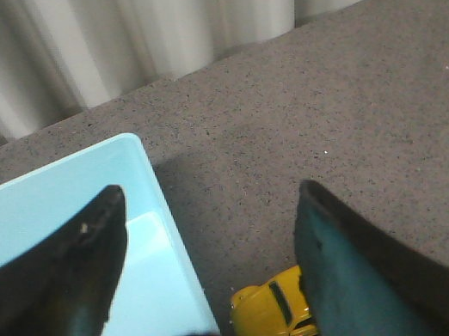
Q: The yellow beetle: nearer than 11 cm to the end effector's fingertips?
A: No
